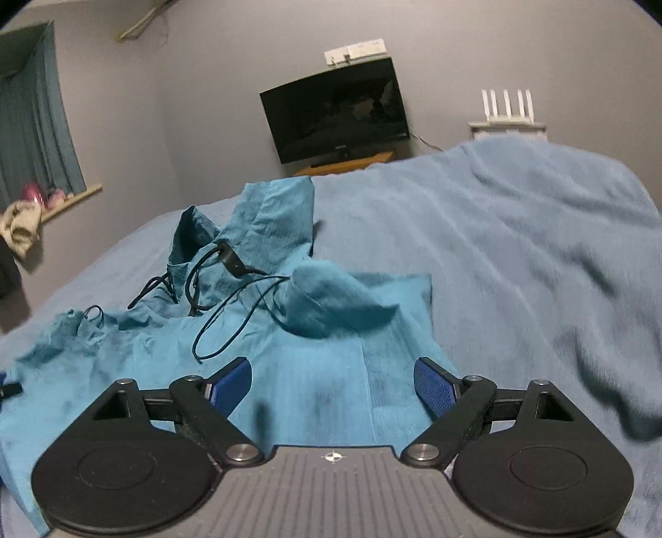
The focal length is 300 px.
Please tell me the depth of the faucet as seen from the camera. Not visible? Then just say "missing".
missing

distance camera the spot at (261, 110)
1.83 m or so.

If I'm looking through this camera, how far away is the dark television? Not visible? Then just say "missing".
Depth: 1.51 m.

